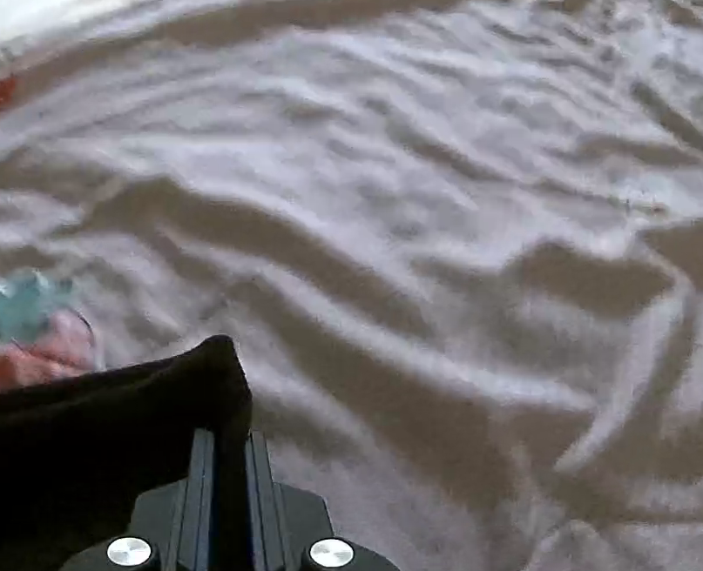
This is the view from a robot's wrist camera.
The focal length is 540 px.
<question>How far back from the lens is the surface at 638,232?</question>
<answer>Approx. 16.3 centimeters.</answer>
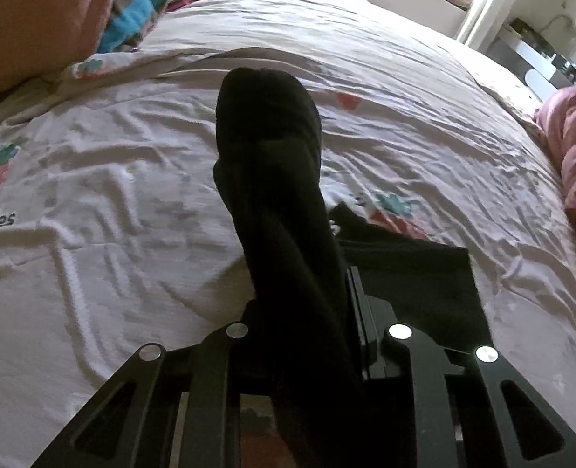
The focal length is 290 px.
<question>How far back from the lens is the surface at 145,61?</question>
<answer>Approx. 37.0 centimeters.</answer>
